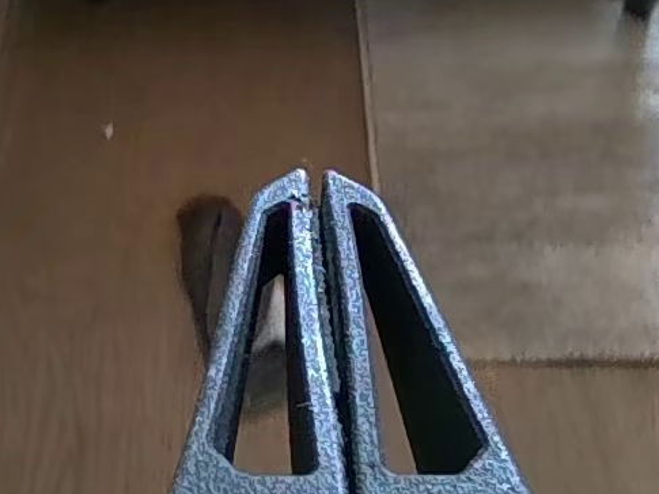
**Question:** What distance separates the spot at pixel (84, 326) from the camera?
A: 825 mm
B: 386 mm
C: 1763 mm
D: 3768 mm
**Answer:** A

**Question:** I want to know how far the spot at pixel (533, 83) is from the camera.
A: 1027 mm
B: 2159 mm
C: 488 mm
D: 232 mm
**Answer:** A

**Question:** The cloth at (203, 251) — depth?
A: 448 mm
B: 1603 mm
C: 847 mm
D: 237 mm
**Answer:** C

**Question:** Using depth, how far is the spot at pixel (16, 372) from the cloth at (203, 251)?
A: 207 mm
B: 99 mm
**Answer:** A

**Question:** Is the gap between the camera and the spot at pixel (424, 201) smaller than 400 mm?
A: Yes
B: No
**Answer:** B

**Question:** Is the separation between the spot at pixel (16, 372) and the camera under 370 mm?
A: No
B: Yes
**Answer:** A

